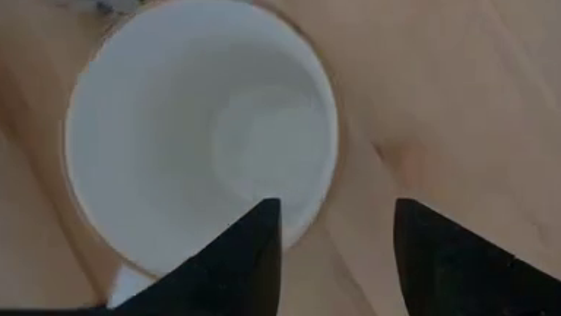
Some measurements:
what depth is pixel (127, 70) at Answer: 6.3 in
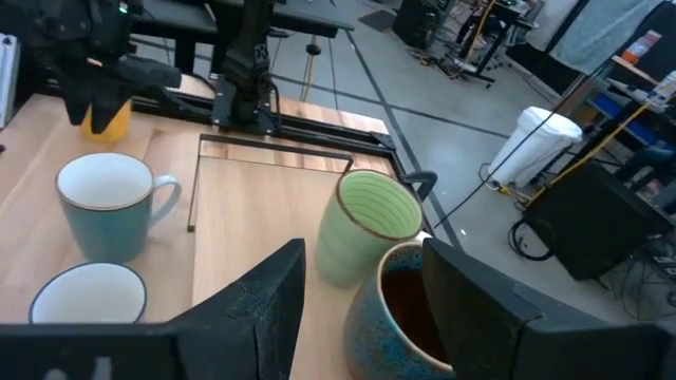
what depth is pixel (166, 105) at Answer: 26.1 in
